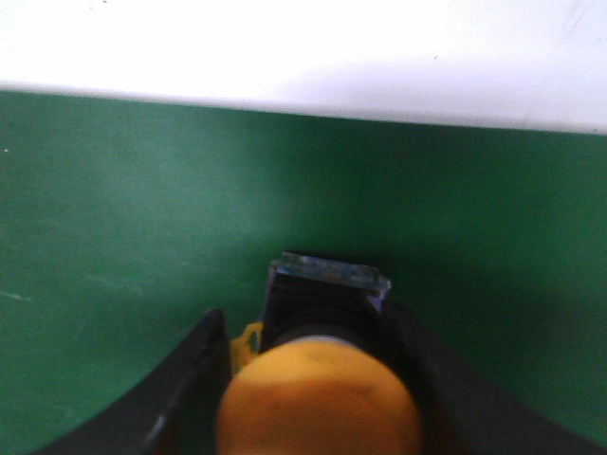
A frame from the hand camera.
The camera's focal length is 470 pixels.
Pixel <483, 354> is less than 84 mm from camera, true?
no
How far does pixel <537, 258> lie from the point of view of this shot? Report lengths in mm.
Around 151 mm.
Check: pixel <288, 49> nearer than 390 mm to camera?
yes
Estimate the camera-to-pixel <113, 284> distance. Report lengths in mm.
It's roughly 159 mm from the lens.
